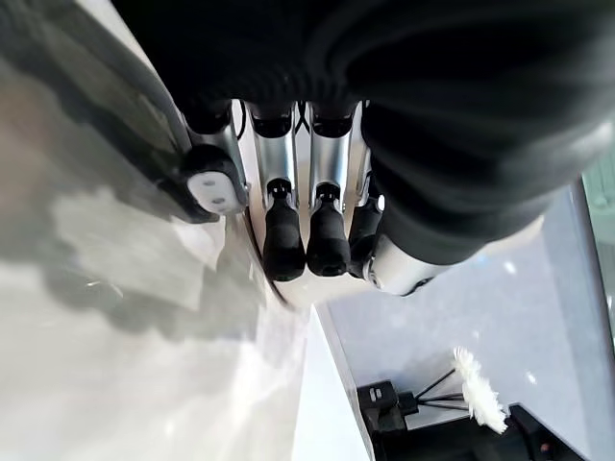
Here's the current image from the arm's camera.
(1) What depth does the camera see pixel (340,189) at? Roughly is fine. Tell me briefly.
Solution: It's 6 inches away.
(2) Quick check: how far is pixel (340,189) from pixel (251,359)? Roughly is fine. Tell me briefly.
Solution: It's about 3 inches.
(3) So how far away from us is pixel (232,56) in this picture? Roughly is fine. Tell me briefly.
Solution: Its depth is about 2 inches.
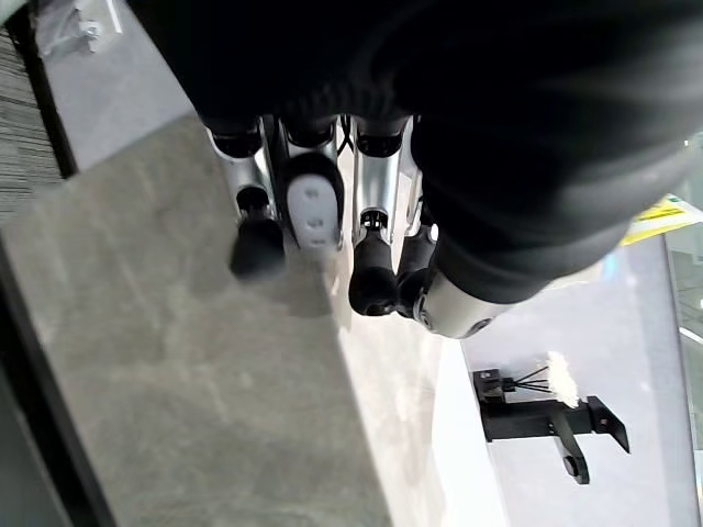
(4) What depth does the camera see pixel (383,208) at? Roughly is fine. Tell me briefly.
Solution: It's 5 inches away.
(5) Quick check: how far is pixel (112,236) from pixel (542,281)? Roughly is fine. Tell me briefly.
Solution: It's about 8 inches.
(6) So how far away from us is pixel (26,74) in this picture? Roughly is fine. Tell me briefly.
Solution: Its depth is about 29 inches.
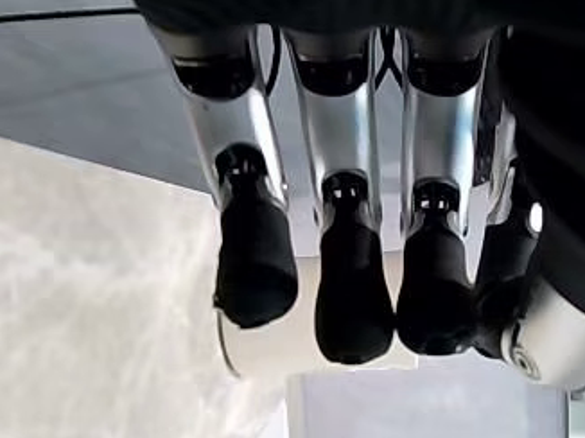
(7) What depth does the camera see pixel (196,341) at? Roughly is fine. Tell me briefly.
Solution: It's 13 inches away.
(8) Quick check: how far is pixel (508,103) from pixel (566,408)? Roughly is fine. Tell me briefly.
Solution: It's about 27 inches.
(9) So how far away from us is pixel (566,408) in this picture? Roughly is fine. Tell me briefly.
Solution: Its depth is about 25 inches.
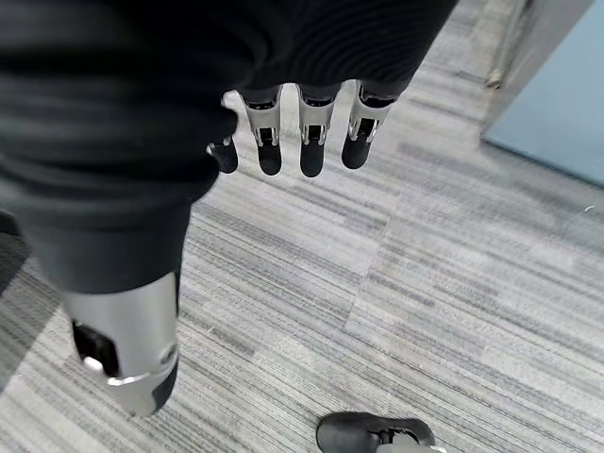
(10) What depth does the camera see pixel (264,289) at? Roughly is fine. Tell me briefly.
Solution: It's 23 inches away.
(11) Quick check: how far is pixel (142,347) from pixel (489,225)? Roughly is fine. Tell me briefly.
Solution: It's about 26 inches.
(12) So how far away from us is pixel (283,196) in this picture? Roughly is fine. Tell me briefly.
Solution: Its depth is about 25 inches.
